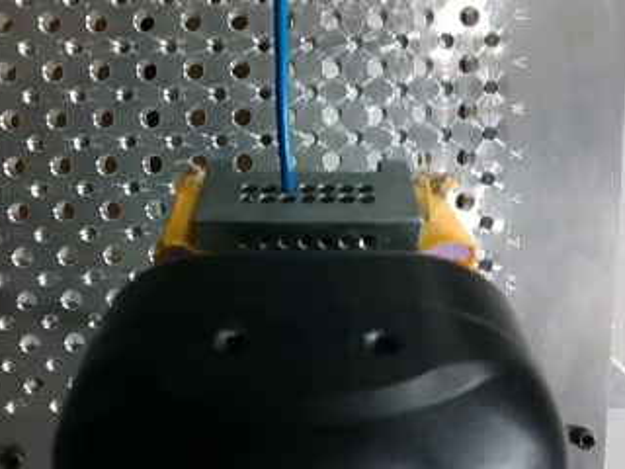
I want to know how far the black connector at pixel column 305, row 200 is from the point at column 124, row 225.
158 mm
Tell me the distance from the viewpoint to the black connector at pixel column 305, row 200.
126 mm
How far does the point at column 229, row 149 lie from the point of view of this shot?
260 mm
